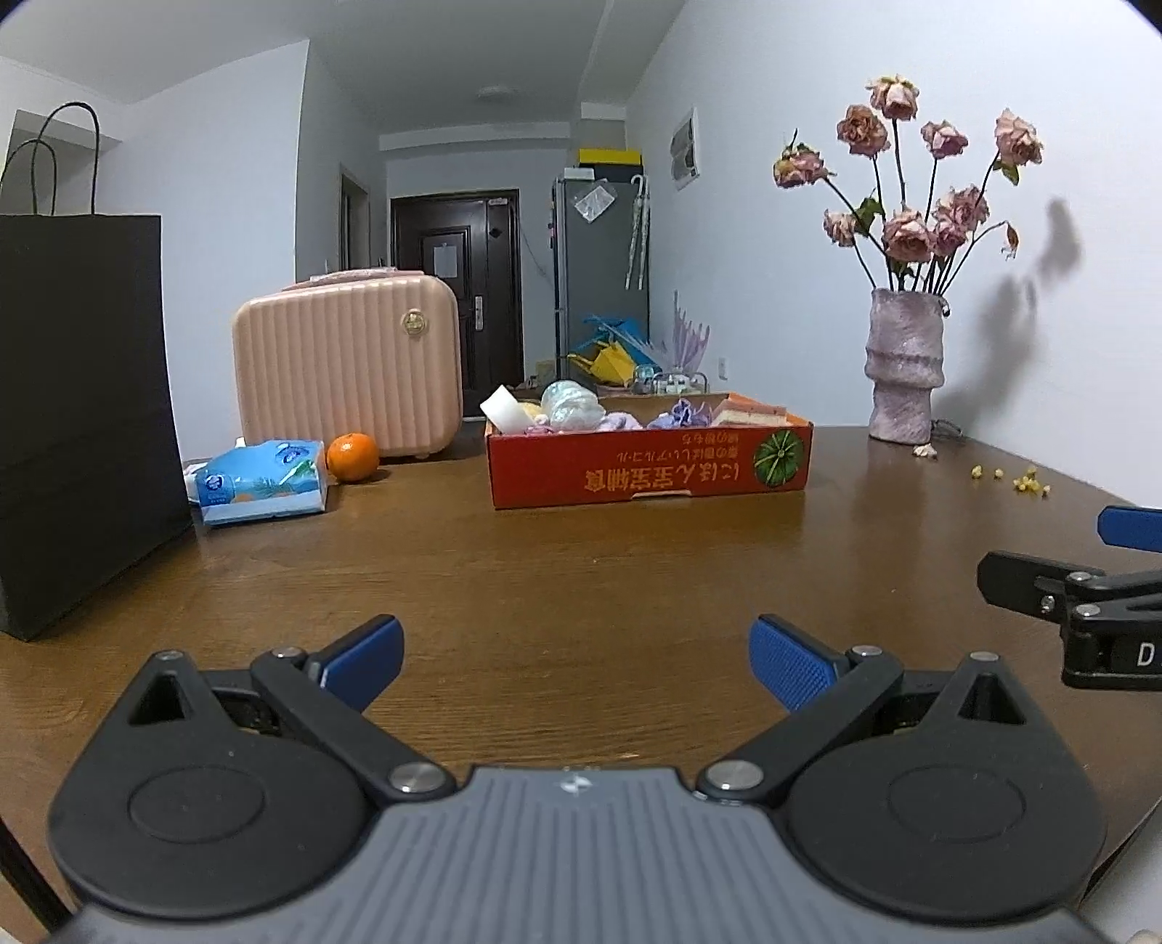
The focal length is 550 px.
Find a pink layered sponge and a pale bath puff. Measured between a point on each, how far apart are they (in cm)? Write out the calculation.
Pink layered sponge: pixel (752, 414), depth ≈ 52.8 cm
Pale bath puff: pixel (571, 404), depth ≈ 53.9 cm
Gap across the image ≈ 18.4 cm
Depth gap = 53.9 - 52.8 = 1.1 cm
Distance = √(gap across the image² + depth gap²) = √(18.4² + 1.1²) = 18.4 cm
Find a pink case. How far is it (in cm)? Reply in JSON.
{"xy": [349, 360], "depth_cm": 61.5}
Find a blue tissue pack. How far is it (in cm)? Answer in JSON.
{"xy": [266, 480], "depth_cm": 46.0}
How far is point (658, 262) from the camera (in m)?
2.87
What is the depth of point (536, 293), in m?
4.68
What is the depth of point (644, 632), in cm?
30.1
